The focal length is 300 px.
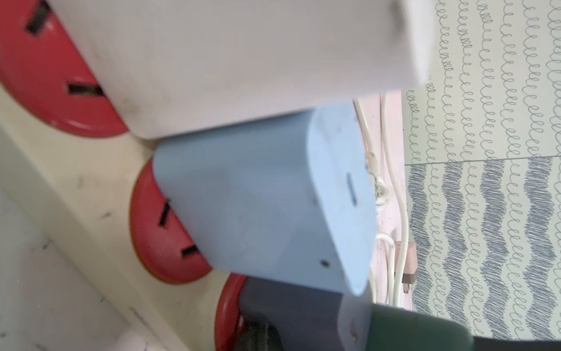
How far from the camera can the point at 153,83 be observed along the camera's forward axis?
6.0cm

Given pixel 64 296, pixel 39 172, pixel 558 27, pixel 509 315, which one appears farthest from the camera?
pixel 509 315

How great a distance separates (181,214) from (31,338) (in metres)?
0.049

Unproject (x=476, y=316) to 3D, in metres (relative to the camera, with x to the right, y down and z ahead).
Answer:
(0.349, 0.237, 0.568)

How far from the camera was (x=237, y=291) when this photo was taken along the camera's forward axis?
95 mm

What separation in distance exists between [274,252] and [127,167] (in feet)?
0.131

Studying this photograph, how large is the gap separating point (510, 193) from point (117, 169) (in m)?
0.621

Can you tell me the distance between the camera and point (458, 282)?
580mm

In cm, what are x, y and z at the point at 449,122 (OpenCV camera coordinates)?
(29.8, -8.8, 56.6)

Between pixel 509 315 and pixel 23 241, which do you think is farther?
pixel 509 315

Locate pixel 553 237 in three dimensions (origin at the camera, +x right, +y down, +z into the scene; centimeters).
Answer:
(42.2, 9.1, 50.6)

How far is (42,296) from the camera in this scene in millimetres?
75

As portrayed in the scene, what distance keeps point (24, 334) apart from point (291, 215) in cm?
7.5

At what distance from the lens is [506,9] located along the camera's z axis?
1.683 feet

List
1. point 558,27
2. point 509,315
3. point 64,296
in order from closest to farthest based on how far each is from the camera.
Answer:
point 64,296 → point 558,27 → point 509,315

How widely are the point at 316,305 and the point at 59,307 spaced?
0.072 m

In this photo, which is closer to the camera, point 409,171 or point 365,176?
point 365,176

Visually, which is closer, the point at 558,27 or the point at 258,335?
the point at 258,335

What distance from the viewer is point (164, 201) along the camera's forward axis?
76 mm

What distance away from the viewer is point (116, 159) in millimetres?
67

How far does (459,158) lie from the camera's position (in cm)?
56.1

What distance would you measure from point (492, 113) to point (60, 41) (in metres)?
0.622

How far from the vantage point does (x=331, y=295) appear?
86 mm
